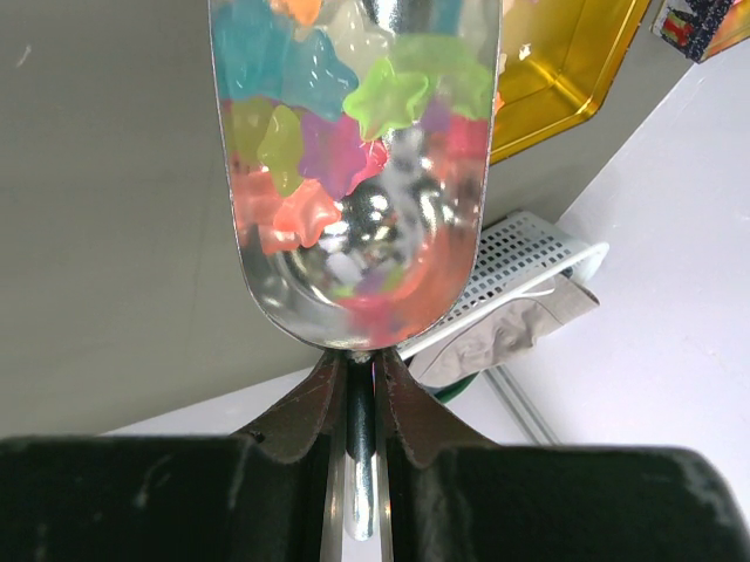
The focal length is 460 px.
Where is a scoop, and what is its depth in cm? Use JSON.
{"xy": [358, 104], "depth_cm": 10.0}
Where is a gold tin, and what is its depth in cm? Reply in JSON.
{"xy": [564, 47], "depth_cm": 36.5}
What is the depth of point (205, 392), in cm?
54.7
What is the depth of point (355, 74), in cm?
9.8
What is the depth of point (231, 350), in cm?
49.4
